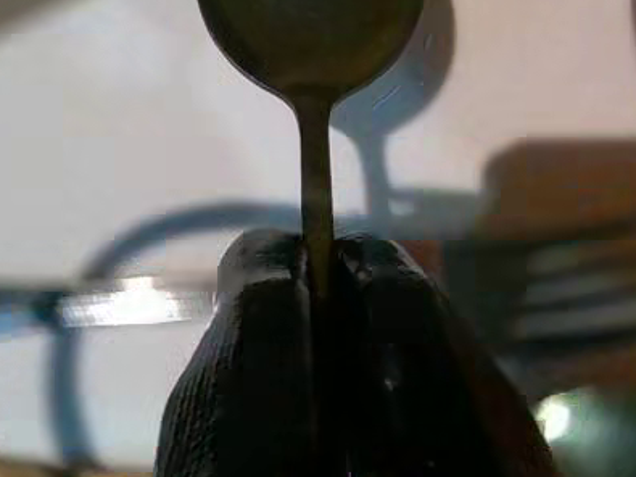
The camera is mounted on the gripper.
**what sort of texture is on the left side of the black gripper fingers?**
fine ridges

**Straight-line distance, point x=139, y=414 to the point near x=607, y=295? Report lengths in m.**
~0.091 metres

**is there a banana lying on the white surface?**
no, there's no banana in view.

**Between point x=200, y=471 and point x=504, y=339, how far is it? Report lengths in m.**
~0.082 metres

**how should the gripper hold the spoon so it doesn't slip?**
firmly, by the thin handle

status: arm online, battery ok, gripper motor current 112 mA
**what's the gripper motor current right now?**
the gripper motor current is 112 mA.

